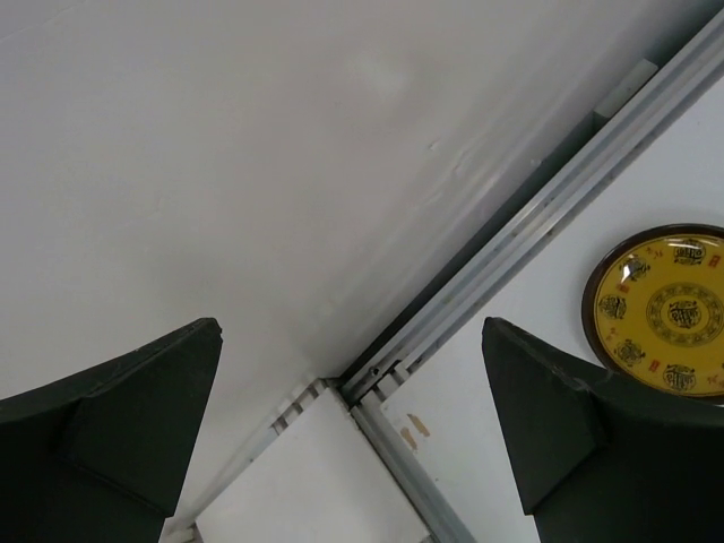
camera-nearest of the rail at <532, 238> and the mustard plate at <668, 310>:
The mustard plate
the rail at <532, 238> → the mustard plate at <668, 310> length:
14 cm
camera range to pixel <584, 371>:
9 cm
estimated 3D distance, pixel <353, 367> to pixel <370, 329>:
7 cm
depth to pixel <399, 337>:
55 cm
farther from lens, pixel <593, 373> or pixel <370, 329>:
Pixel <370, 329>
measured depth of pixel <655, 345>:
38 cm
